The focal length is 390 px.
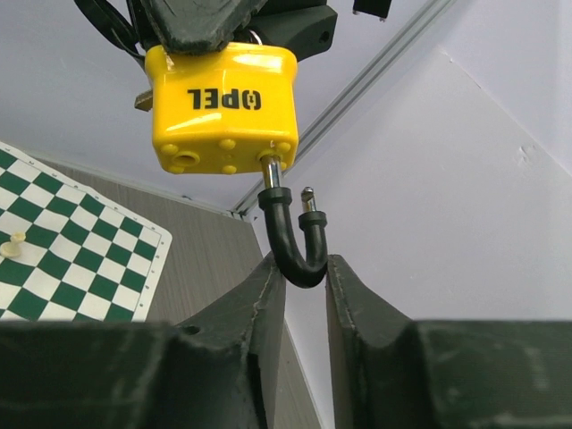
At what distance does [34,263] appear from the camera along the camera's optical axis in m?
0.559

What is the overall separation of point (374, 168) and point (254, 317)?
0.757m

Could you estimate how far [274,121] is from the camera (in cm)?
12.0

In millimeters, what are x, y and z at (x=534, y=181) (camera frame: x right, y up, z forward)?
(395, 52, 586)

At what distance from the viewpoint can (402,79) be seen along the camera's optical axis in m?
0.810

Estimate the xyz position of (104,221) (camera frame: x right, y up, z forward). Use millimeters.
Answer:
(-315, -12, 692)

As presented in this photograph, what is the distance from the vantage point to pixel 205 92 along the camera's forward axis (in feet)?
0.393

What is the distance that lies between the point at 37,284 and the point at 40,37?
0.378 meters

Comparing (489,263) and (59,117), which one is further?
(59,117)

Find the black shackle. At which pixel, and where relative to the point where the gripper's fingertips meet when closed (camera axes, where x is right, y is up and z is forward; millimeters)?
(293, 242), offset (-5, 9, -28)

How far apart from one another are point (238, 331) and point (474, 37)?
82.8 cm

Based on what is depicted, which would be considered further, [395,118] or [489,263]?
[395,118]

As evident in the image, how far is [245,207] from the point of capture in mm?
1043

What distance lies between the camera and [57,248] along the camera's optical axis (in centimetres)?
59.7

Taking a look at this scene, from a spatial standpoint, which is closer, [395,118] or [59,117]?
[59,117]

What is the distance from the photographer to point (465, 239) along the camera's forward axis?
2.092ft

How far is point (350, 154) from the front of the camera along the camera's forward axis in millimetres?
859

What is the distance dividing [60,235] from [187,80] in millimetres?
591
